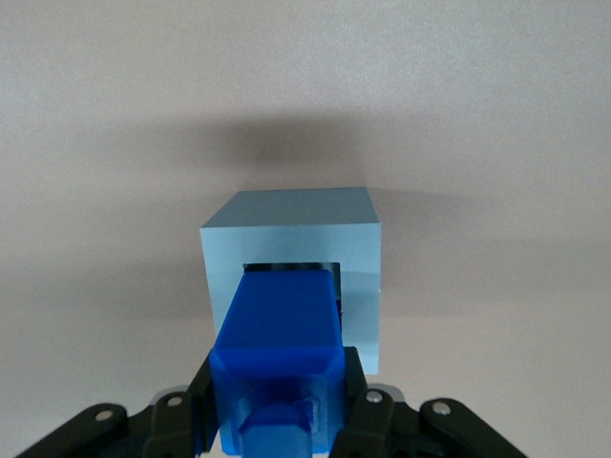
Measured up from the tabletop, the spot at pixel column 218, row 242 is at 7.8 cm.
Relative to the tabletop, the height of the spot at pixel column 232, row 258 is 7.8 cm.
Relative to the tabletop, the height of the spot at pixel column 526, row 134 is 0.0 cm.
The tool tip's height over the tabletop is 12.0 cm.
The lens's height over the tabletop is 24.9 cm.
